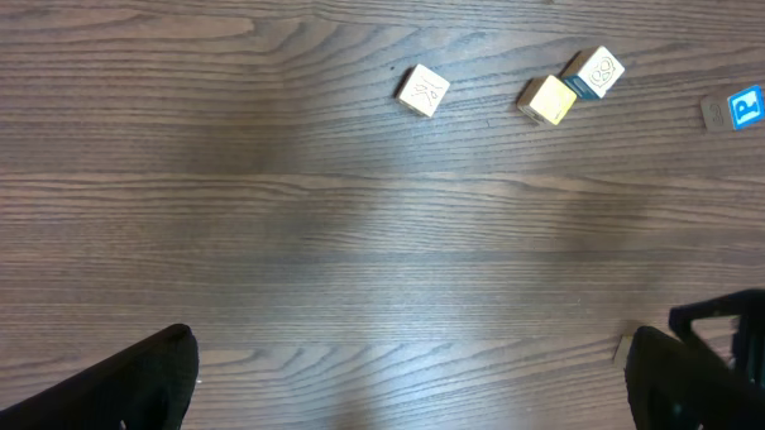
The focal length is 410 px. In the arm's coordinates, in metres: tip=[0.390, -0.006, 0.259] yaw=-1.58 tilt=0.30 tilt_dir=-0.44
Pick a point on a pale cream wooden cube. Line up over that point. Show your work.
Pale cream wooden cube: pixel (425, 87)
Where the gripper would land: (365, 185)
Error right in the picture: about 0.046 m
Error up in the picture: about 0.079 m
Picture right, in the arm's axes = (cos(yaw), sin(yaw)) = (cos(-1.58), sin(-1.58)) = (-0.009, -1.000)
Picture up, in the arm's axes = (-sin(yaw), cos(yaw)) = (1.000, -0.009)
Move = error right * picture right + error up * picture up = 0.046 * (-0.009, -1.000) + 0.079 * (1.000, -0.009) = (0.079, -0.047) m
Goal = tip + move = (0.390, -0.006) + (0.079, -0.047) = (0.469, -0.053) m
Length of the move = sqrt(0.079^2 + (-0.047)^2) = 0.092 m
Lined up to begin with (within 0.02 m)? 0.092 >= 0.02, so no
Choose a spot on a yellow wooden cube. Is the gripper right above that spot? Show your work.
Yellow wooden cube: pixel (546, 101)
Where the gripper would land: (365, 185)
Error right in the picture: about 0.144 m
Error up in the picture: about 0.070 m
Picture right, in the arm's axes = (cos(yaw), sin(yaw)) = (cos(-1.58), sin(-1.58)) = (-0.009, -1.000)
Picture up, in the arm's axes = (-sin(yaw), cos(yaw)) = (1.000, -0.009)
Move = error right * picture right + error up * picture up = 0.144 * (-0.009, -1.000) + 0.070 * (1.000, -0.009) = (0.069, -0.145) m
Goal = tip + move = (0.390, -0.006) + (0.069, -0.145) = (0.459, -0.151) m
Length of the move = sqrt(0.069^2 + (-0.145)^2) = 0.161 m
Lined up (within 0.02 m)? 0.161 >= 0.02, so no
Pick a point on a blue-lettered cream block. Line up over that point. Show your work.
Blue-lettered cream block: pixel (594, 71)
Where the gripper would land: (365, 185)
Error right in the picture: about 0.183 m
Error up in the picture: about 0.095 m
Picture right, in the arm's axes = (cos(yaw), sin(yaw)) = (cos(-1.58), sin(-1.58)) = (-0.009, -1.000)
Picture up, in the arm's axes = (-sin(yaw), cos(yaw)) = (1.000, -0.009)
Move = error right * picture right + error up * picture up = 0.183 * (-0.009, -1.000) + 0.095 * (1.000, -0.009) = (0.093, -0.184) m
Goal = tip + move = (0.390, -0.006) + (0.093, -0.184) = (0.483, -0.190) m
Length of the move = sqrt(0.093^2 + (-0.184)^2) = 0.206 m
Lined up to begin with (within 0.02 m)? 0.206 >= 0.02, so no
